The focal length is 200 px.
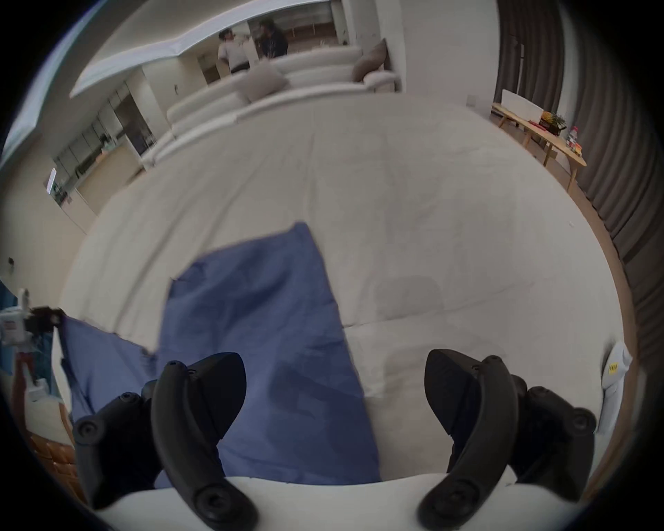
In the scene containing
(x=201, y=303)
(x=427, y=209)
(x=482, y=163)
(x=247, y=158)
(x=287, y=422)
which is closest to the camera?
(x=287, y=422)

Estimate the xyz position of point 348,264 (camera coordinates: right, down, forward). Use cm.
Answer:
(1.4, -0.1, 16.6)

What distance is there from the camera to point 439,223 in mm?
175

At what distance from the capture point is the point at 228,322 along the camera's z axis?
152 mm

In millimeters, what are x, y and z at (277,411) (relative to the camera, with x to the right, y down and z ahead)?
(-38, 103, 111)

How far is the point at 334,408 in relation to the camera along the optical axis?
0.359 ft

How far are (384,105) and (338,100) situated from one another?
17.8 centimetres

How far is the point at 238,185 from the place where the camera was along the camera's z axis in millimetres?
267

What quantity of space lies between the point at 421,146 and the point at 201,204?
366 mm

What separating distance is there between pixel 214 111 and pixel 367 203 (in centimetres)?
239.6

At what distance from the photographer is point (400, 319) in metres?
0.14

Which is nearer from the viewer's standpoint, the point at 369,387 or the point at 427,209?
the point at 369,387

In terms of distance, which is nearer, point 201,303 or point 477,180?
point 201,303

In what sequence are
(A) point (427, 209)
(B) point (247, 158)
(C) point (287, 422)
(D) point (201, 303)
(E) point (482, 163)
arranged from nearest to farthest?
(C) point (287, 422)
(D) point (201, 303)
(A) point (427, 209)
(E) point (482, 163)
(B) point (247, 158)

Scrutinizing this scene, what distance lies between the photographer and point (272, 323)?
0.15m

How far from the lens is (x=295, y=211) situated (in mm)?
211

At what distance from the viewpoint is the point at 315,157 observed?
10.66 inches

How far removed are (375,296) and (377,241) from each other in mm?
53

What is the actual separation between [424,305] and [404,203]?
111 millimetres

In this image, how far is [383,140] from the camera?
0.28m

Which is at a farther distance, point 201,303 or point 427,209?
point 427,209

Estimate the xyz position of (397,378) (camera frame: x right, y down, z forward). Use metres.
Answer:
(0.045, 0.077, 0.115)

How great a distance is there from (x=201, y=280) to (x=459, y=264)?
0.25 m
